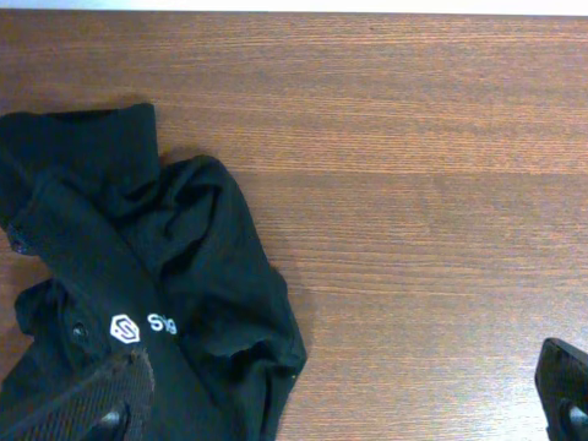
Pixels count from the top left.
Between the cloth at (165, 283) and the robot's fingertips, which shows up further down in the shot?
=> the robot's fingertips
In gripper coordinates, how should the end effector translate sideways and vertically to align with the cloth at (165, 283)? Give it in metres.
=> 0.134 m left, 0.098 m down
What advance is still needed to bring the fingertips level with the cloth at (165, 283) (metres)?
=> 0.171 m
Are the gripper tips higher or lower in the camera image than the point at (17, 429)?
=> higher
